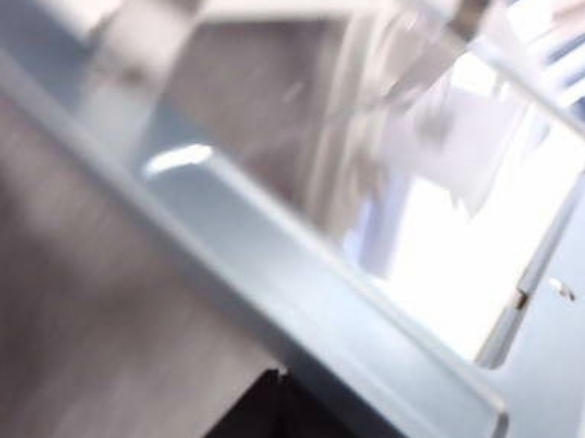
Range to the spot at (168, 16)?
15.9 centimeters
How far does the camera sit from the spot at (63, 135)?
11.2 centimeters
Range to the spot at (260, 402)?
11.2 centimeters
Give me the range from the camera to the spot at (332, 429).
10.2 centimeters
